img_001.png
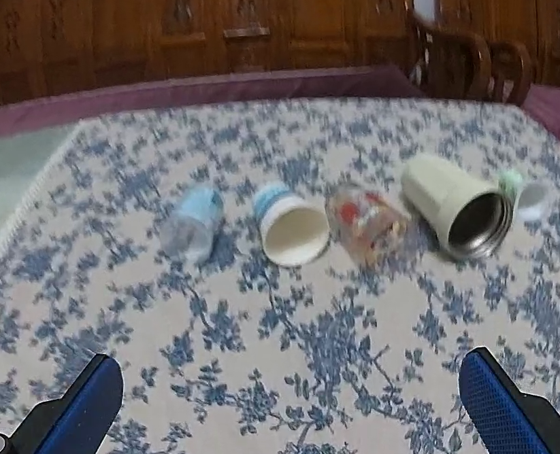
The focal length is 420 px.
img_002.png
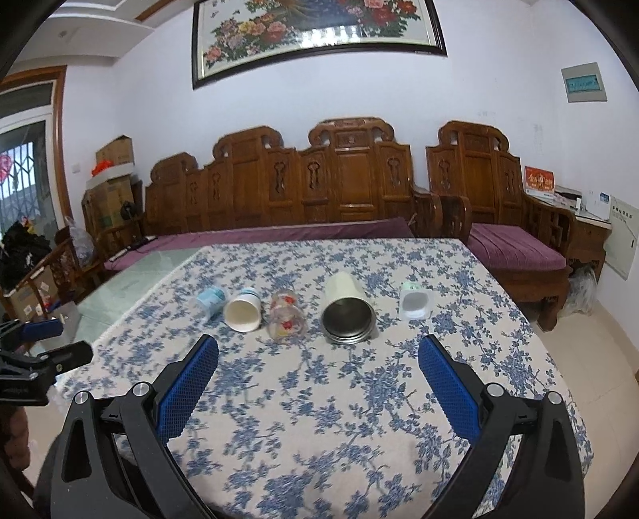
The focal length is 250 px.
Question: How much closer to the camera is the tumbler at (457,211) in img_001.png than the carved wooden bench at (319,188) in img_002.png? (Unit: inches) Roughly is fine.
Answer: 41 inches

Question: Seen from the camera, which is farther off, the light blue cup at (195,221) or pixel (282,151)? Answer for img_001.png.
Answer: Pixel (282,151)

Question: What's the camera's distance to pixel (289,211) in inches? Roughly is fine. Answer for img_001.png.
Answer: Approximately 16 inches

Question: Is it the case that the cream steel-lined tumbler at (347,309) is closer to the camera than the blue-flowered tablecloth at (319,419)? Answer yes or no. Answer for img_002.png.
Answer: No

